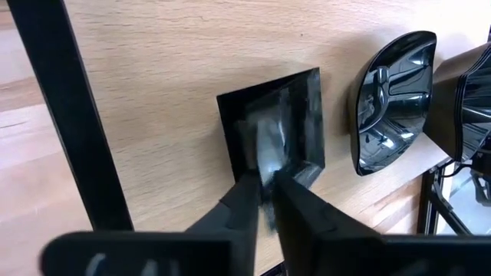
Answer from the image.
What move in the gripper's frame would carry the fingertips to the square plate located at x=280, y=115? 0.2 in to the right / 1.1 in up / 0.6 in forward
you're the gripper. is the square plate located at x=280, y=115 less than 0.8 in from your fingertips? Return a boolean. False
